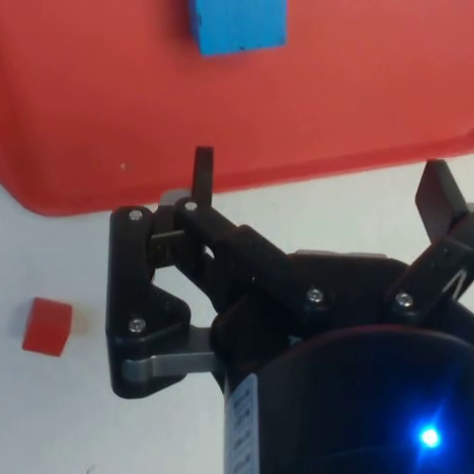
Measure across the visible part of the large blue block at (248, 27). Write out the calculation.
Real size ≈ 5.2 cm
Edges: (192, 27), (285, 27)
Size in the image = 285 - 192 = 93 px
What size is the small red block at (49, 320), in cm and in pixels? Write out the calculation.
Real size ≈ 3.9 cm
Edges: (42, 352), (54, 301)
Size in the image = √((54 - 42)² + (352 - 301)²) = 52 px
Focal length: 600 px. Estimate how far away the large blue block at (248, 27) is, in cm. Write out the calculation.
Distance from the camera = focal length · real size / size in the image = 600 · 5.2 / 93 = 33.5 cm
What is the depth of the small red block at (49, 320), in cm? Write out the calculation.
Distance from the camera = focal length · real size / size in the image = 600 · 3.9 / 52 = 45.0 cm
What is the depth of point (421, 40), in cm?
40.2
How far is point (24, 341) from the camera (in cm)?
44.2
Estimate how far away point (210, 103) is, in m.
0.40
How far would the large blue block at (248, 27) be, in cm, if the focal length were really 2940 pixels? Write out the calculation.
Distance from the camera = focal length · real size / size in the image = 2940 · 5.2 / 93 = 164.4 cm
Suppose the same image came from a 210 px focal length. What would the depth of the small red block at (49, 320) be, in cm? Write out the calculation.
Distance from the camera = focal length · real size / size in the image = 210 · 3.9 / 52 = 15.8 cm
